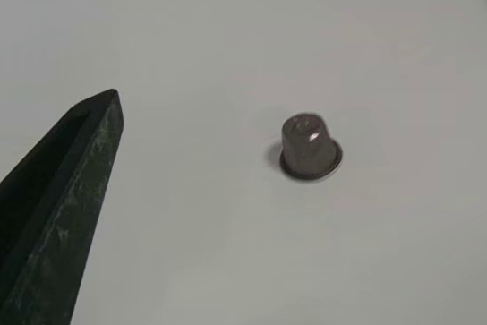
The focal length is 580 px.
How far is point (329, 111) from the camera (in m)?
0.354
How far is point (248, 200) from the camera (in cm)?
31.8
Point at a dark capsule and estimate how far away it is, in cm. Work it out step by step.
Position in the image: (310, 146)
Opposite edges: (311, 113), (311, 180)
Apparent size = 180 - 113 = 67 px
True size ~ 3.8 cm
Depth = focal length * true size / apparent size = 580 * 3.8 / 67 = 32.9 cm
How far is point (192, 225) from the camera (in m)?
0.313
